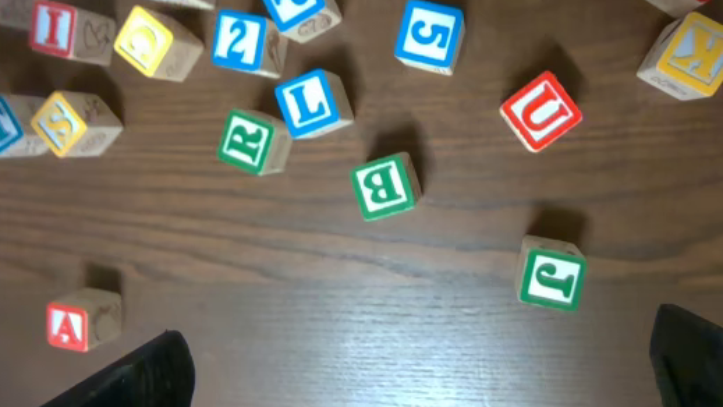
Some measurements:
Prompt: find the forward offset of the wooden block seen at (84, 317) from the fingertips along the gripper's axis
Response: Around 0.156 metres forward.

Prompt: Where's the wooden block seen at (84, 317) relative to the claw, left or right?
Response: That's left.

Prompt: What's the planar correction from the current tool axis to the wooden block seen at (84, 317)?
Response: Go 0.209 metres left and 0.123 metres down.

